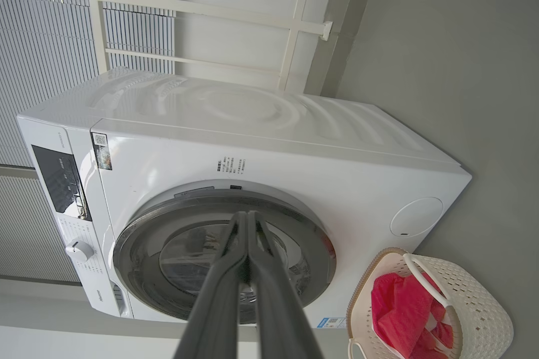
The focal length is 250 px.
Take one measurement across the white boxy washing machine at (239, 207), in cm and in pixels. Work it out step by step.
True span ≈ 80.1 cm
Opposite edges: (41, 182), (428, 232)
Apparent span = √((428 − 41)² + (232 − 182)²) = 390 px
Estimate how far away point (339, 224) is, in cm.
50.7
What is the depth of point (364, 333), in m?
0.573
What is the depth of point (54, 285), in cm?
189.8
